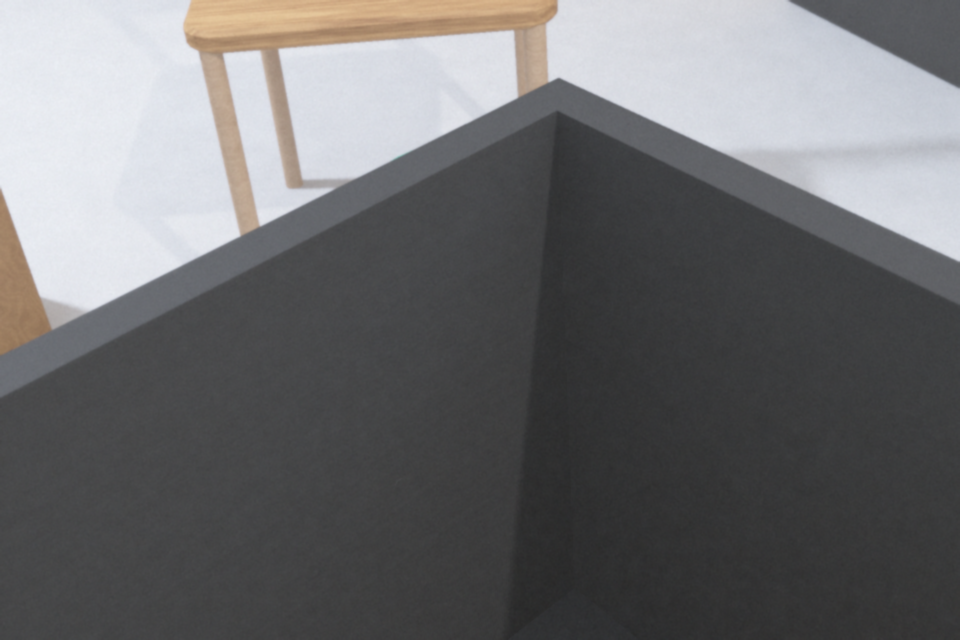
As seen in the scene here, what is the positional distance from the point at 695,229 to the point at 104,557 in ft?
0.459

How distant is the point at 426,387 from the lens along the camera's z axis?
305 mm

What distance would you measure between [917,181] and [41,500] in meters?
1.881

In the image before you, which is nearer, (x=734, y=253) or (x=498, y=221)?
(x=734, y=253)

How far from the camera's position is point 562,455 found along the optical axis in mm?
358

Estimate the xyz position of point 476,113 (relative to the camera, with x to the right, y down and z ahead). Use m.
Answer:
(-0.006, -0.354, 2.208)

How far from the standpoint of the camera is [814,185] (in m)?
1.963

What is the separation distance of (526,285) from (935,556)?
11.1 centimetres

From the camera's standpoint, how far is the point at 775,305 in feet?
0.873

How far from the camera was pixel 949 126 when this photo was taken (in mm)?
2068

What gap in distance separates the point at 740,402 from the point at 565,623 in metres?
0.125

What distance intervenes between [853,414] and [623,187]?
0.230ft

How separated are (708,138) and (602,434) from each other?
1811 millimetres

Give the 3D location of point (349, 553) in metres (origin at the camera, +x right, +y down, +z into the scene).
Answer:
(-0.032, 0.057, 0.314)

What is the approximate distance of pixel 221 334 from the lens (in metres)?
0.255

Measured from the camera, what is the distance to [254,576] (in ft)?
0.964

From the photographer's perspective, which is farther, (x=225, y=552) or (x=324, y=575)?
(x=324, y=575)

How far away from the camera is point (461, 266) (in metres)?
0.294

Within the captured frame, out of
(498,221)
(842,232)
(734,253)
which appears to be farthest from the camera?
(498,221)

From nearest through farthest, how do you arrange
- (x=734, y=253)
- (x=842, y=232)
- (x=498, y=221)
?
1. (x=842, y=232)
2. (x=734, y=253)
3. (x=498, y=221)

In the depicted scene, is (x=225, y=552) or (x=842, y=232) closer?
(x=842, y=232)

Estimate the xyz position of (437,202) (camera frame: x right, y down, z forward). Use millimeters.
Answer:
(-9, -26, 279)

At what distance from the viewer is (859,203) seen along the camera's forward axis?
1918 mm
